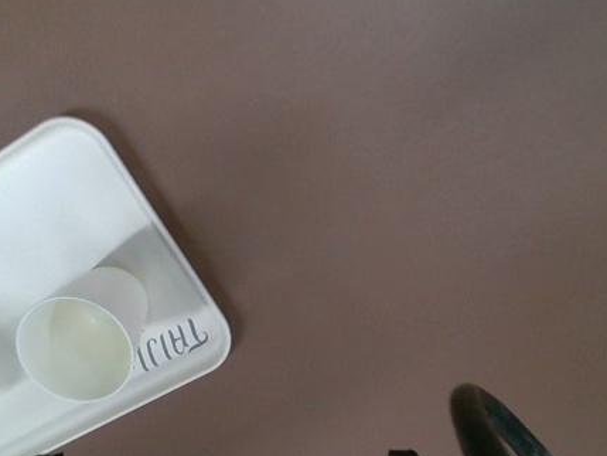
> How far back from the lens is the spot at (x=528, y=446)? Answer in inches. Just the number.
9.9
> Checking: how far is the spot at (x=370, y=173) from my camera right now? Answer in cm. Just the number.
39.5
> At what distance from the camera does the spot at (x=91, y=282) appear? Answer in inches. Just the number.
14.3
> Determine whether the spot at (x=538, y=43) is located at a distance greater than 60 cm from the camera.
Nope
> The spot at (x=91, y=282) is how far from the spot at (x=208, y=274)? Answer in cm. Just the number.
8.8
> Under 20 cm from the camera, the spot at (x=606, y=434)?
Nope
